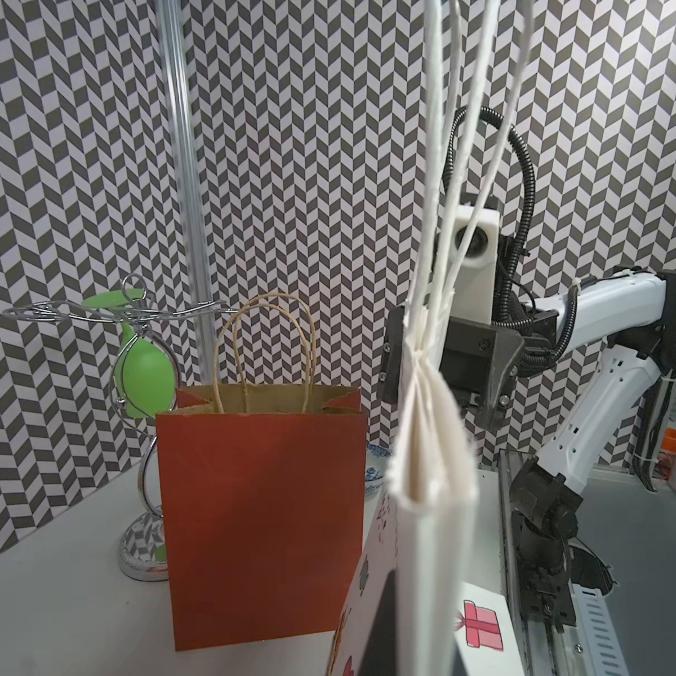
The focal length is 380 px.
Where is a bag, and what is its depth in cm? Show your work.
Pixel: (262, 449)
Opposite edges: (160, 477), (364, 459)
Apparent size = √((364 - 160)² + (477 - 459)²) = 205 px
True size ≈ 20.3 cm
Distance = focal length · true size / apparent size = 380 · 20.3 / 205 = 37.6 cm
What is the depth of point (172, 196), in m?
0.758
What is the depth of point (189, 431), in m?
0.363
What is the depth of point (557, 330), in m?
0.396
